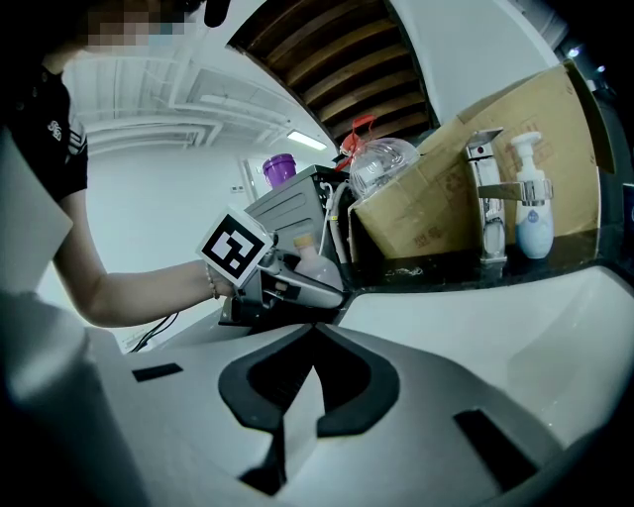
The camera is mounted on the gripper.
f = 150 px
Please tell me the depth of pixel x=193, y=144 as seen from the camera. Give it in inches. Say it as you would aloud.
Fifty-seven inches.
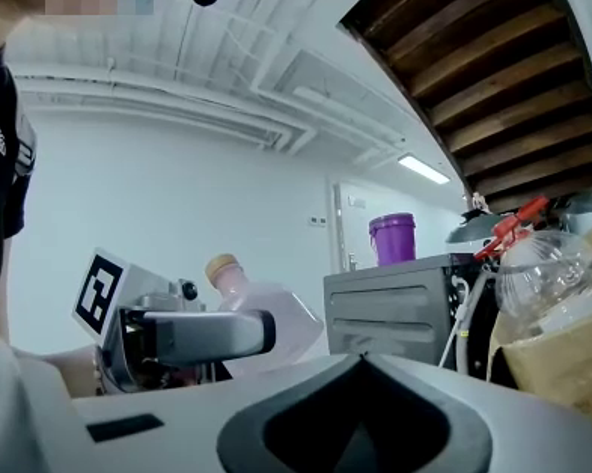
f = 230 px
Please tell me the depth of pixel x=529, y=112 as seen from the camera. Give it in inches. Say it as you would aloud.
Thirty-seven inches.
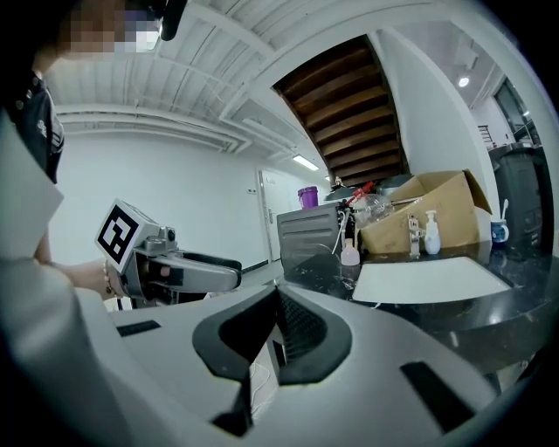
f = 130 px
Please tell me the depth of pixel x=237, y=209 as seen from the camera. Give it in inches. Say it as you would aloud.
Ninety inches.
